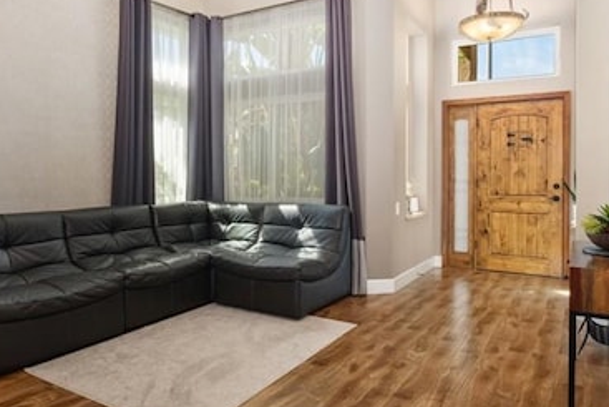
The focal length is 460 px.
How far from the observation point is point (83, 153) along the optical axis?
4.40 meters

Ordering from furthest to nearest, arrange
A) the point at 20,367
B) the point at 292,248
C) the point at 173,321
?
1. the point at 292,248
2. the point at 173,321
3. the point at 20,367

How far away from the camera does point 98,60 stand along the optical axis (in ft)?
14.6

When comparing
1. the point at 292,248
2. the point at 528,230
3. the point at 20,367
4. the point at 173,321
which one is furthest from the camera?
the point at 528,230

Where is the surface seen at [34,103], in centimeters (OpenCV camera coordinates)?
(-236, -88, 397)

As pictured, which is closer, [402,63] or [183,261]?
[183,261]

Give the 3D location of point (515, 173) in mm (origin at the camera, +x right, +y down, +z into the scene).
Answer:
(2503, -374, 5477)

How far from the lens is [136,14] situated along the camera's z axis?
459cm

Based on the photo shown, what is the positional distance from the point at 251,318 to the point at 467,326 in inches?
68.5

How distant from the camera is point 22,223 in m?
3.59

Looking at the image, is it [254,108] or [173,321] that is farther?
[254,108]

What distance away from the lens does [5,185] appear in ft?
12.6

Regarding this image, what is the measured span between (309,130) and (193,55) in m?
1.72

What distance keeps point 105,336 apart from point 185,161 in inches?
96.5

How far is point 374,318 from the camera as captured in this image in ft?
12.9

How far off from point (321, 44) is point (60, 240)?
3.12 meters

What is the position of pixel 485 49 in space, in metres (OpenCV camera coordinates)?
(2.21, -1.91, 5.53)

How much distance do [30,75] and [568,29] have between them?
17.9 ft

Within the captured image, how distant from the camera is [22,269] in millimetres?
3495

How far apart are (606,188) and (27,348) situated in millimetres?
4032

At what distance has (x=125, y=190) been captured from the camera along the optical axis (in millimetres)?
4623

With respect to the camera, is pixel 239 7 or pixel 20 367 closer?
pixel 20 367

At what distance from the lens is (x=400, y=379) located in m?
2.82
